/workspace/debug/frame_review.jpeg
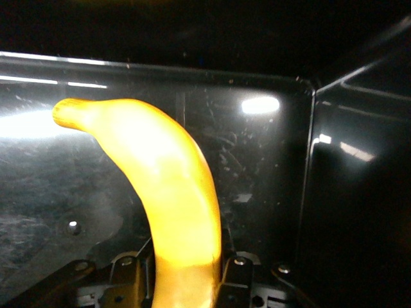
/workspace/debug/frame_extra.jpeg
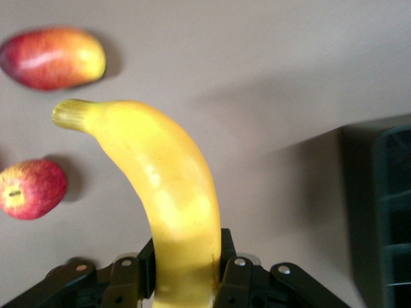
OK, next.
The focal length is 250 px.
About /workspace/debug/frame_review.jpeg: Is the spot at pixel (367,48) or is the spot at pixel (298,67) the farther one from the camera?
the spot at pixel (298,67)
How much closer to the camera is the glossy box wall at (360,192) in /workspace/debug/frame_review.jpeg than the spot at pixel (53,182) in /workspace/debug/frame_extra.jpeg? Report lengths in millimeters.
196 mm
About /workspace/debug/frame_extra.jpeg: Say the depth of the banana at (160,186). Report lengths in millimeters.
116 mm
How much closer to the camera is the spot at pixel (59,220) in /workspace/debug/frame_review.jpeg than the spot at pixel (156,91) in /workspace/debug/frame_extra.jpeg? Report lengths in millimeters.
148 mm
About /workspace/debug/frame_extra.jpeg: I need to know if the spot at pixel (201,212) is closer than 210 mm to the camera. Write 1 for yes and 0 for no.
1
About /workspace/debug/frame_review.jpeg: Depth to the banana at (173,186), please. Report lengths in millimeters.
113 mm
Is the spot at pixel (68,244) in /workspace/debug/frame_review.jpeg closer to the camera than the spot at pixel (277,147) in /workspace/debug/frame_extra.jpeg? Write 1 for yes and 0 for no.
1
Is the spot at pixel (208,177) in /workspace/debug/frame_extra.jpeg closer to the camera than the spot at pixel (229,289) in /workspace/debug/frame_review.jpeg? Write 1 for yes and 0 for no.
0
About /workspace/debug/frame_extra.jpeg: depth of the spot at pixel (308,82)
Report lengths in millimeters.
287 mm
